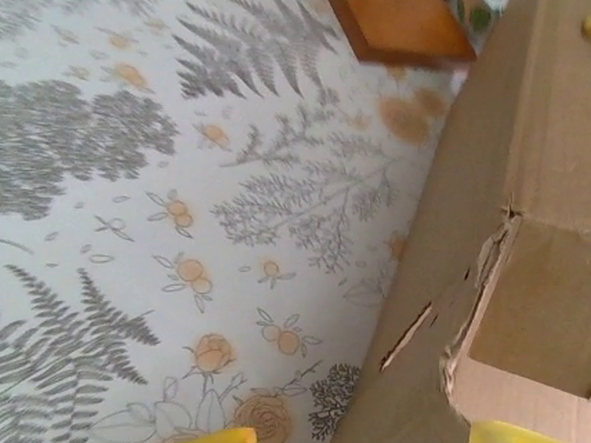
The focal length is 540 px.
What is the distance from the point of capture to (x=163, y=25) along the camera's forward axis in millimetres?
366

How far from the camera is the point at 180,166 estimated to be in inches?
12.16

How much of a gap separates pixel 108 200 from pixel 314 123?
14.8 cm

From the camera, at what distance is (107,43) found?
0.339 metres

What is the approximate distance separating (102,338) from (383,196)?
194 millimetres

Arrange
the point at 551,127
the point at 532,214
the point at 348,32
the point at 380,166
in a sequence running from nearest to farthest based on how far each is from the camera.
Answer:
the point at 532,214, the point at 551,127, the point at 380,166, the point at 348,32

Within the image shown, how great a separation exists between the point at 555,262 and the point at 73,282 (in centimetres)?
20.5

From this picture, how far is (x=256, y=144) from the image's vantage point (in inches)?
13.33

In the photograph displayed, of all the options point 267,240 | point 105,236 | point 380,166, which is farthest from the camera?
point 380,166

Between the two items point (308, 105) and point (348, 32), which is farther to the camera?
point (348, 32)

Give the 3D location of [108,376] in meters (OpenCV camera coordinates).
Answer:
(-0.079, 0.066, 0.235)

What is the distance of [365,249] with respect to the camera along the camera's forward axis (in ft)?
1.065

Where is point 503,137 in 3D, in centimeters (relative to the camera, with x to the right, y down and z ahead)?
(7.1, -2.9, 17.8)

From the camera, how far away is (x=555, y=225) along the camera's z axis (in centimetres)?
13.6

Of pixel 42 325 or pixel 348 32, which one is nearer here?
pixel 42 325

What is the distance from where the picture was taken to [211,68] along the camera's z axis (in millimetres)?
361

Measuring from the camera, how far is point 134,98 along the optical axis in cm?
32.4

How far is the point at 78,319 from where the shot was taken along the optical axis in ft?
0.799

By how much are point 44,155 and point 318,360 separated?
0.171m

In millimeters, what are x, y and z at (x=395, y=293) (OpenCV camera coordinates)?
(54, 39, 285)

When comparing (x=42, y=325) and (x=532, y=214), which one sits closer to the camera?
(x=532, y=214)

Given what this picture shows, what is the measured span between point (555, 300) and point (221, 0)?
1.113 feet

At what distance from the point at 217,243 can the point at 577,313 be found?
19.1cm
